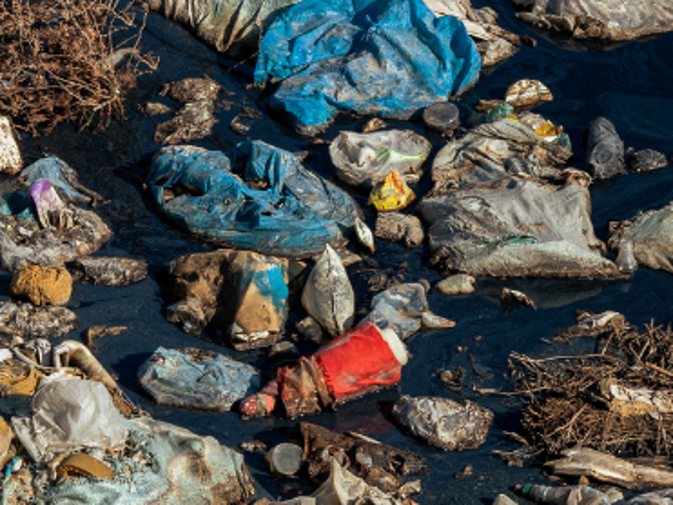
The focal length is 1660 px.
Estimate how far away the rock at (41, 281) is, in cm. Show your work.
Endpoints: (10, 284), (73, 284)
Actual size ≈ 16.4 cm
Size in pixels = 73 - 10 = 63 px
Distance from the camera = focal length * actual size / size in pixels = 1660 * 16.4 / 63 = 432.1 cm
